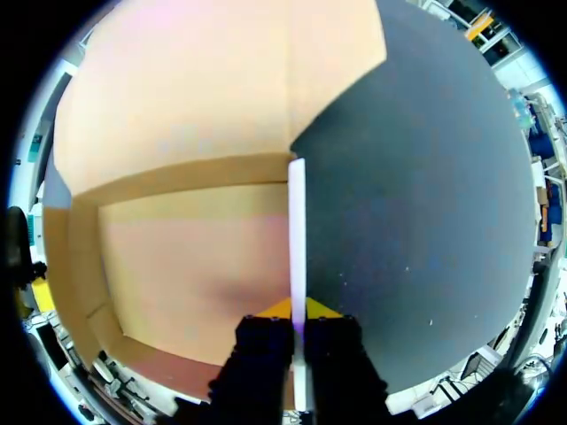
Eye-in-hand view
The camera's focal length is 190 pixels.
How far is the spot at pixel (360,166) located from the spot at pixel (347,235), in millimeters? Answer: It comes to 44 mm.
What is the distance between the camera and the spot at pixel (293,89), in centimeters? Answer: Maybe 10.1 cm.
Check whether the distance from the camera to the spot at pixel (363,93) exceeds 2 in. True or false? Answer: true
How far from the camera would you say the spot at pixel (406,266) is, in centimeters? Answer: The spot at pixel (406,266) sits about 10.9 cm away.
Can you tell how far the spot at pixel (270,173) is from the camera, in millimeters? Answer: I'd say 103 mm.
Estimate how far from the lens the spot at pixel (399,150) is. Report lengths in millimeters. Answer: About 106 mm.
